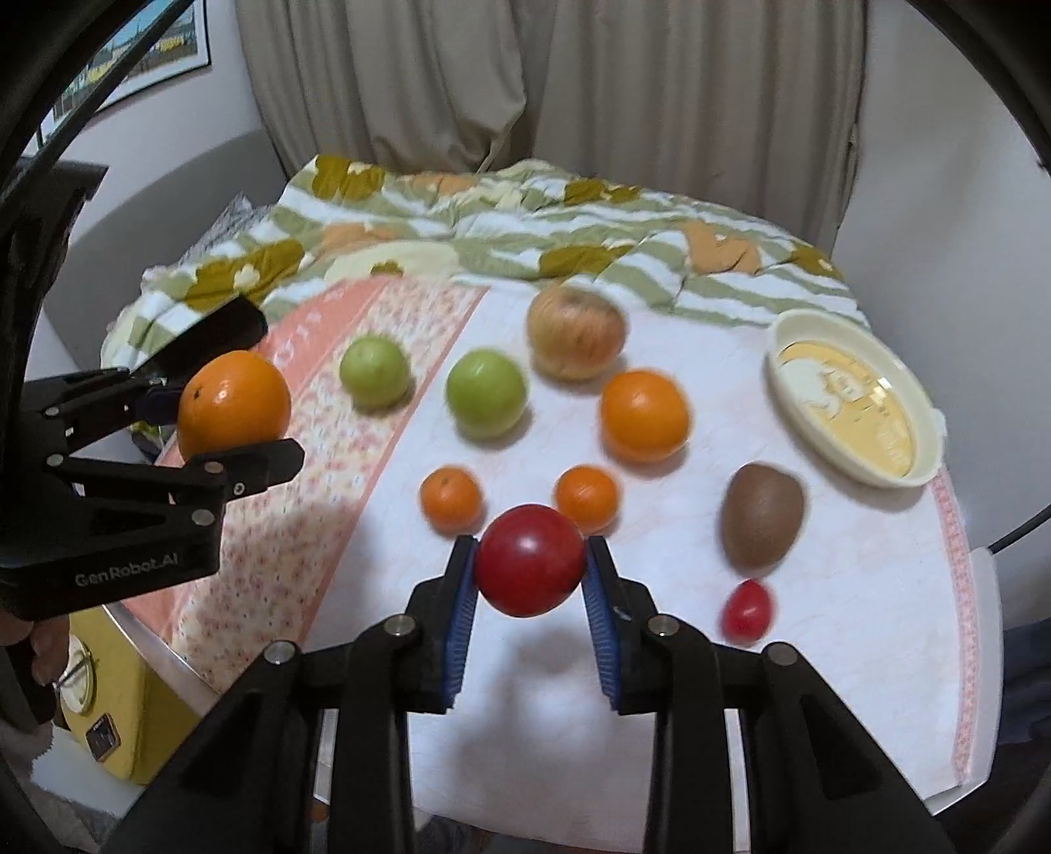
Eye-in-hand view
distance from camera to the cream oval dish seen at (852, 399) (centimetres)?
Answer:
Close to 27.6cm.
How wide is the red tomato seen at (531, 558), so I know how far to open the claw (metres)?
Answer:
About 0.029m, judging by the image.
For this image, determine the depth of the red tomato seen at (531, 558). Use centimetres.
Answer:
The red tomato seen at (531, 558) sits about 10.3cm away.
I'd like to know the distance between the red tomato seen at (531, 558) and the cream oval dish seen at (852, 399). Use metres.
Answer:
About 0.350m, straight-line.
